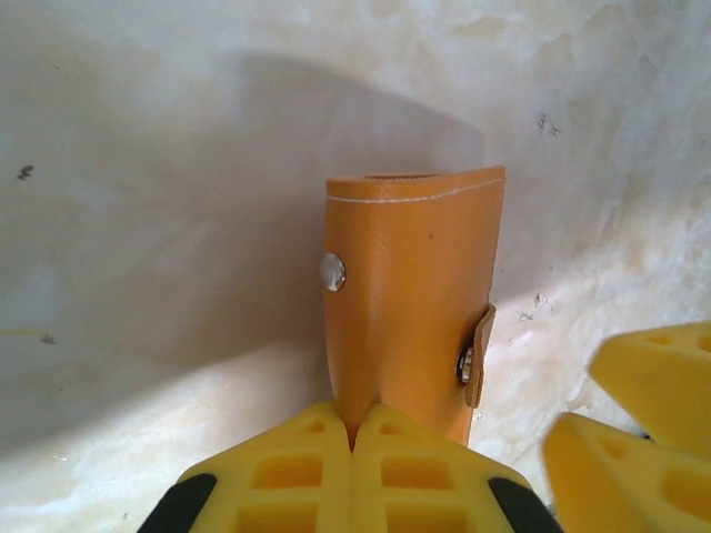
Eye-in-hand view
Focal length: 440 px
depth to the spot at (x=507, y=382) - 19.0 cm
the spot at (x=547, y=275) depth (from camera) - 18.4 cm
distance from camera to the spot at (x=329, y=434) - 7.8 cm
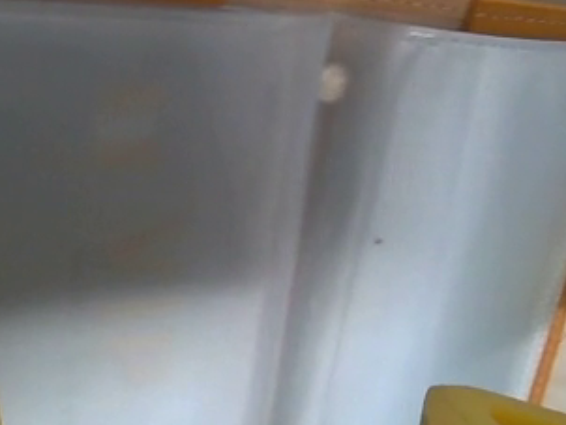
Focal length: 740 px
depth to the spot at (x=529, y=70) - 12.5 cm
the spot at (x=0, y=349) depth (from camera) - 9.4 cm
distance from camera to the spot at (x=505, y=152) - 13.0 cm
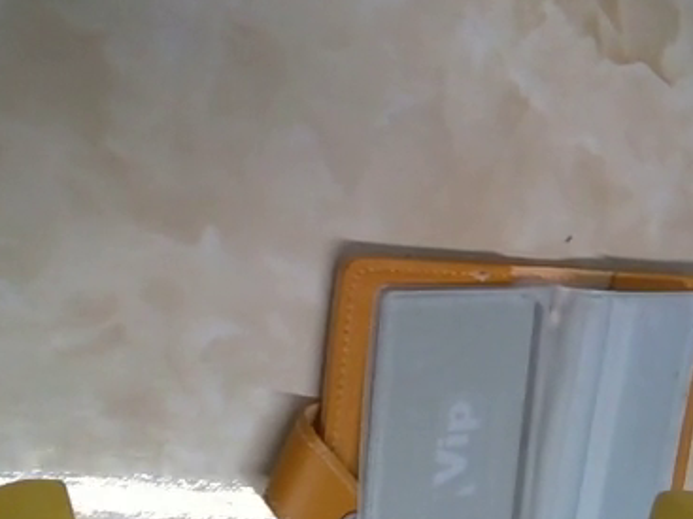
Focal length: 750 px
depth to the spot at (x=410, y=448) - 20.8 cm
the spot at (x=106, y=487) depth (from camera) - 17.8 cm
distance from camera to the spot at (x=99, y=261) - 16.9 cm
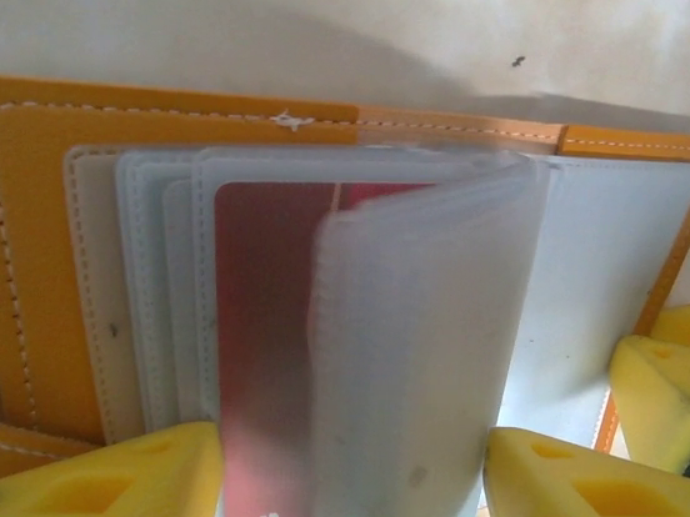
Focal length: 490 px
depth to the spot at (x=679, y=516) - 6.0 cm
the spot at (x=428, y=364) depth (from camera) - 8.0 cm
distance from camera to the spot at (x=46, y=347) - 7.6 cm
